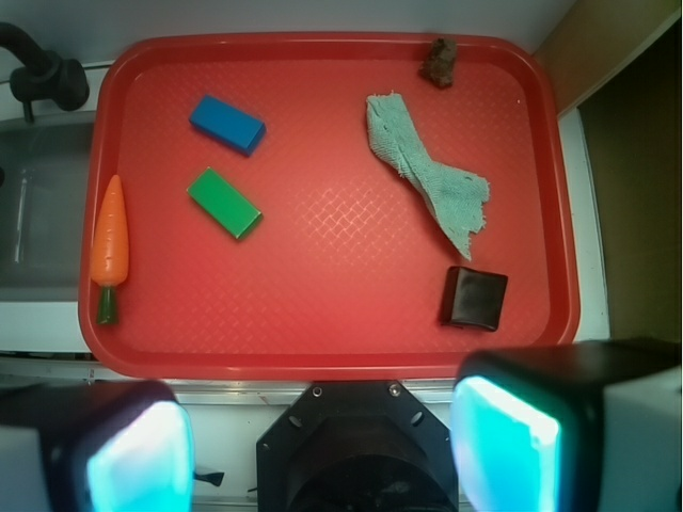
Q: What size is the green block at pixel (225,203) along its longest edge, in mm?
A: I'd put the green block at pixel (225,203) at 62 millimeters.
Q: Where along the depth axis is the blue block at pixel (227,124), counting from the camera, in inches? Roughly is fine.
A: It's roughly 12 inches from the lens.
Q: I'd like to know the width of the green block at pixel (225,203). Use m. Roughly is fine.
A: Around 0.03 meters, I'd say.
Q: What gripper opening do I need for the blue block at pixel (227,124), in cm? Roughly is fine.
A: Probably around 3 centimeters.
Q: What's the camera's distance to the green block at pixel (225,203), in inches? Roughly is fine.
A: 11 inches from the camera.
